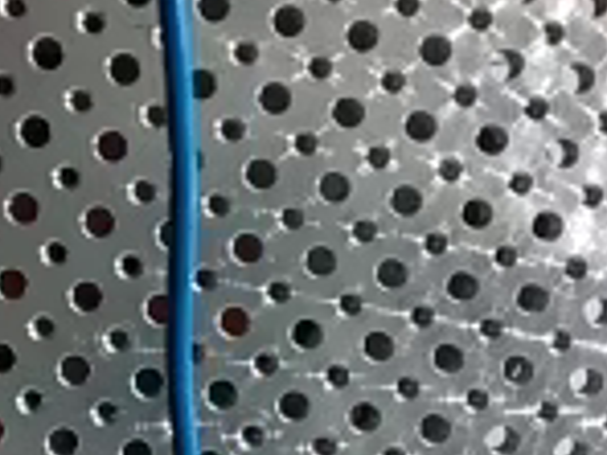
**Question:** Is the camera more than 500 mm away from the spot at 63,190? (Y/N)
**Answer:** N.

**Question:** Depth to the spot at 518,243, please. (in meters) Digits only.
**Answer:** 0.338

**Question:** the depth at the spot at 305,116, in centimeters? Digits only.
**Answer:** 32.9

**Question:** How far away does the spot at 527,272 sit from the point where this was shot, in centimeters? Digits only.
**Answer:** 33.7

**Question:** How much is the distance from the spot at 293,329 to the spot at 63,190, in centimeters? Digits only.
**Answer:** 7.1

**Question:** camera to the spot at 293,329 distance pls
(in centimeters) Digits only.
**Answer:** 33.0

